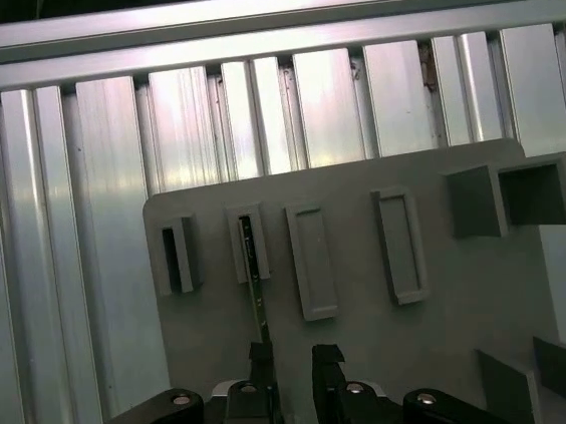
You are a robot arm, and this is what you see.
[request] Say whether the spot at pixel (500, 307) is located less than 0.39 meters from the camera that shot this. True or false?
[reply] true
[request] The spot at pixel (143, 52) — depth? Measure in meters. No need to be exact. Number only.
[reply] 0.21
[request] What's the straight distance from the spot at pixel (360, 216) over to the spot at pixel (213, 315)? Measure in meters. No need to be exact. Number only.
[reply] 0.09
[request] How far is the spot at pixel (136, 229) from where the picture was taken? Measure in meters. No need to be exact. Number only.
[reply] 0.21
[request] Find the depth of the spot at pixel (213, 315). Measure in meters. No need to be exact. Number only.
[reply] 0.20
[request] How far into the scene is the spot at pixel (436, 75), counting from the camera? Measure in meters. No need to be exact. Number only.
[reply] 0.23
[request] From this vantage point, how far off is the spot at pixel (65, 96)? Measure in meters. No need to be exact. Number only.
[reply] 0.21
